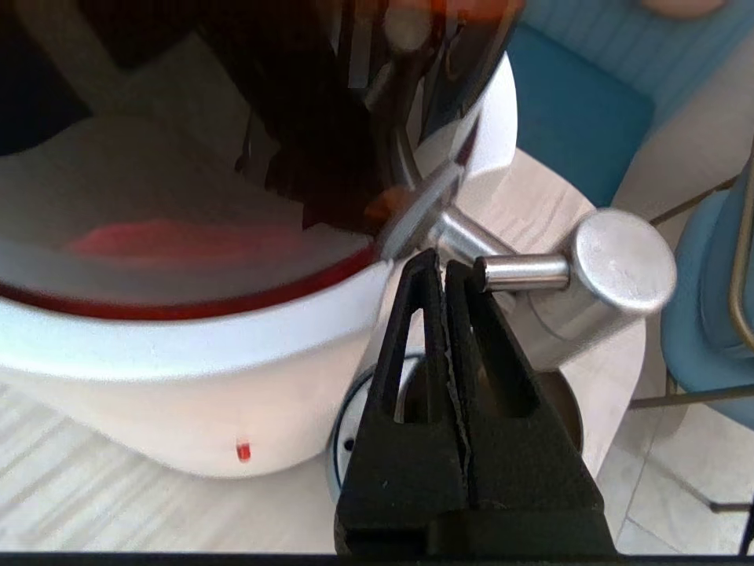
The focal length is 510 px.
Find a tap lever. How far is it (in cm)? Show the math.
Pixel: (520, 272)
Edges: (473, 275), (570, 270)
Size in pixels = sqrt((570 - 473)^2 + (275 - 270)^2) = 97 px
Physical size ≈ 2.1 cm
Distance from the camera = focal length * physical size / size in pixels = 510 * 2.1 / 97 = 11.0 cm
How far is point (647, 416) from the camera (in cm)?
123.3
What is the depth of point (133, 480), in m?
0.317
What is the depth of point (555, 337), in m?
0.128
